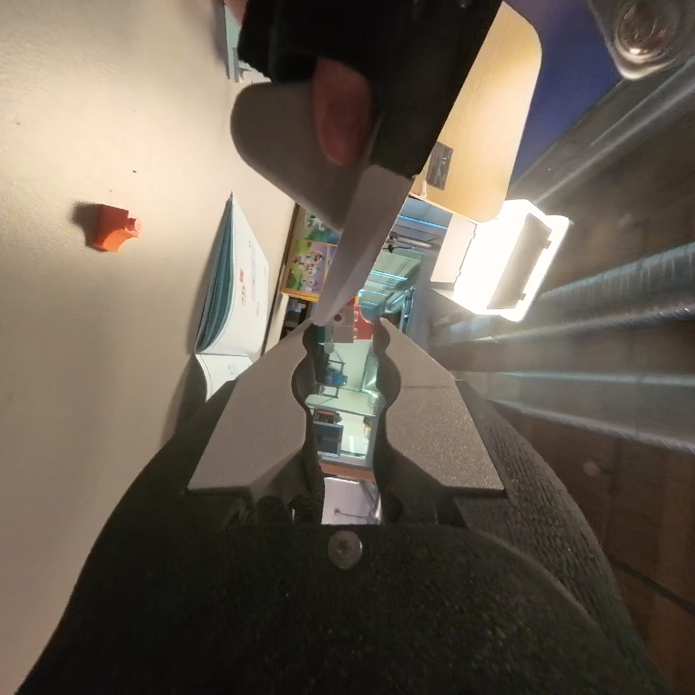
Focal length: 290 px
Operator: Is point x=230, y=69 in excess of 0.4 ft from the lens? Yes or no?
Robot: yes
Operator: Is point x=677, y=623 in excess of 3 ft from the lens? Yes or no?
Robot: yes
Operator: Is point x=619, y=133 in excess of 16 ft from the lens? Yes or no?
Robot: no
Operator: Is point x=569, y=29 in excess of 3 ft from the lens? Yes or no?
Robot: yes
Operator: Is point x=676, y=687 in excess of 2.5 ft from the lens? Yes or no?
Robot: yes
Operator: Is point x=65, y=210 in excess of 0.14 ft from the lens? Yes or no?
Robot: yes
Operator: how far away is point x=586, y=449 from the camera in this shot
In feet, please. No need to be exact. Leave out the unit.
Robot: 8
